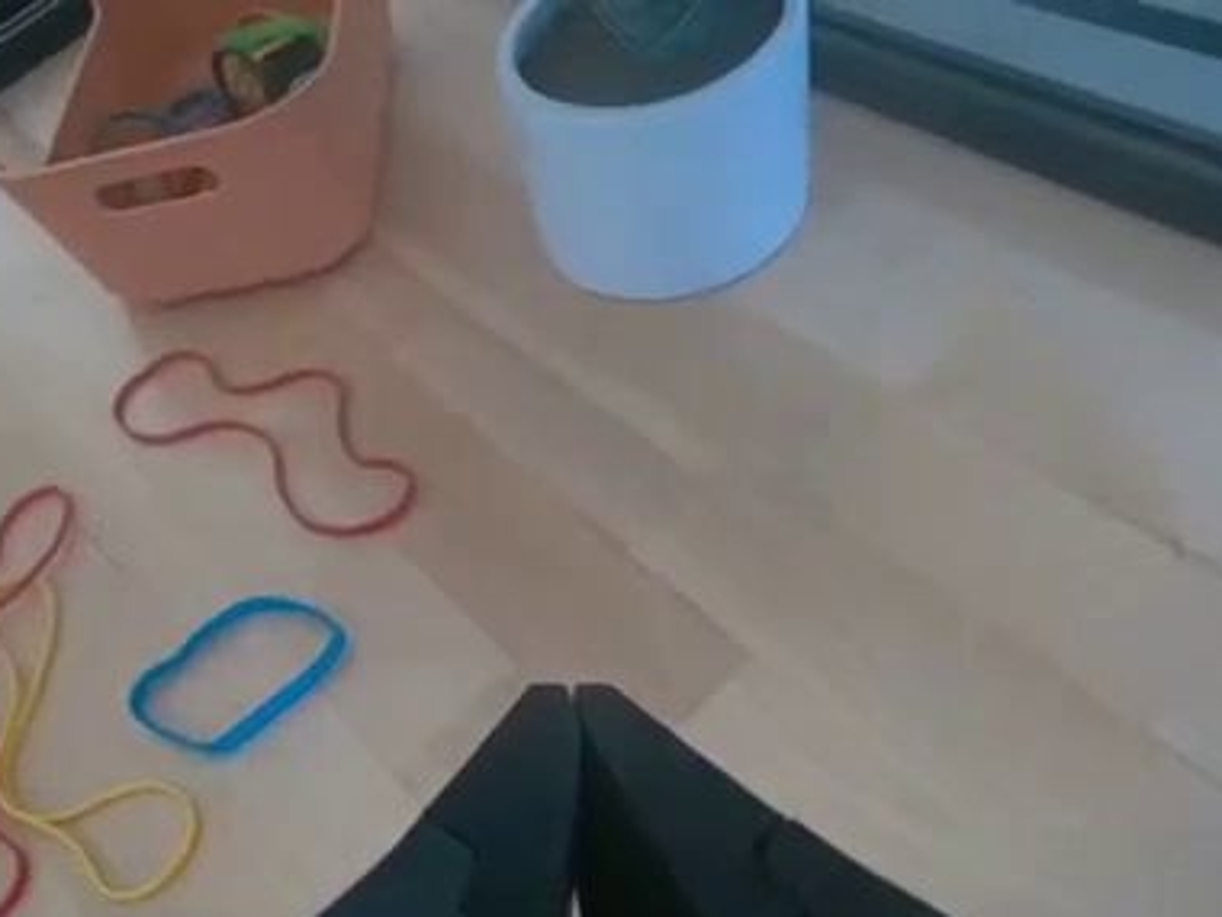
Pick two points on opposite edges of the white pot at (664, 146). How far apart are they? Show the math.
Actual size ~ 9.4 cm
Opposite edges: (512, 151), (808, 151)
Size in the image = 808 - 512 = 296 px
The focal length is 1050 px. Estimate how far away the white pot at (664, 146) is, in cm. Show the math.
Distance = focal length * actual size / size in the image = 1050 * 9.4 / 296 = 33.3 cm
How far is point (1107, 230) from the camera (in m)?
0.33
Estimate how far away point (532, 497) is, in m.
0.33
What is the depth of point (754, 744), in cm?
27.0
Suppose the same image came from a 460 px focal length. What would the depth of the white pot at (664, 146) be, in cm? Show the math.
Distance = focal length * actual size / size in the image = 460 * 9.4 / 296 = 14.6 cm
